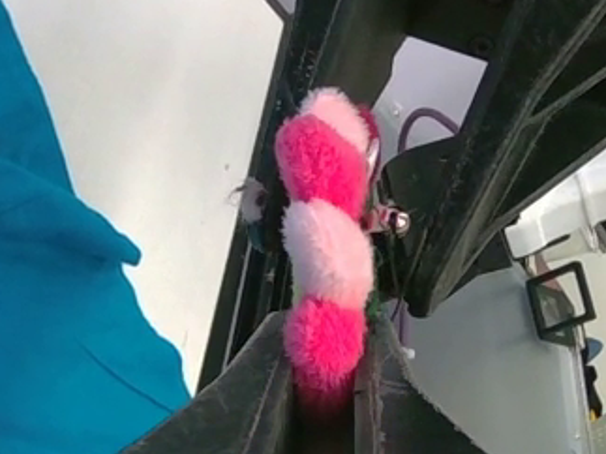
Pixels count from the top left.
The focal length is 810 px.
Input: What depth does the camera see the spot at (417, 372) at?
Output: It's 642 millimetres away.
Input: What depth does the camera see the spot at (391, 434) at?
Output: It's 88 millimetres away.
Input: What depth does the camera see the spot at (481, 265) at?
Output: It's 478 millimetres away.
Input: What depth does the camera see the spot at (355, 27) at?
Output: It's 149 millimetres away.
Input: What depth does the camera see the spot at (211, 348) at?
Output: It's 455 millimetres away.
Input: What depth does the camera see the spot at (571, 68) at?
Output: It's 155 millimetres away.
